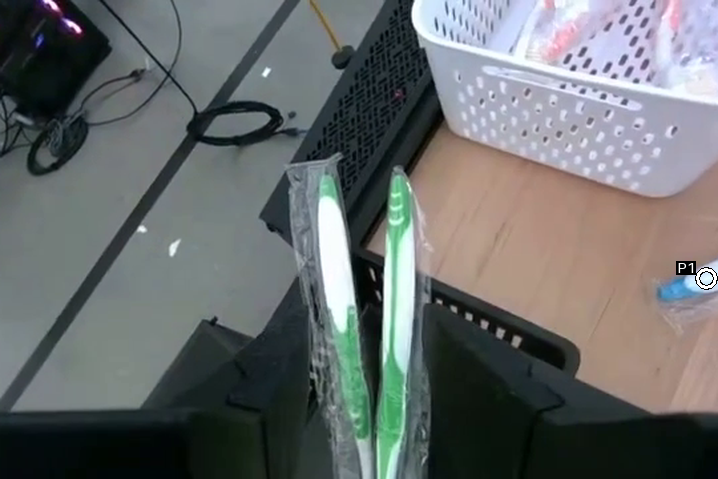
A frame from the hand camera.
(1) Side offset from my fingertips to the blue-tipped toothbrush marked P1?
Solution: 0.160m right
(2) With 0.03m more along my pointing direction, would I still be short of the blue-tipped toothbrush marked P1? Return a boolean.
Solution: True
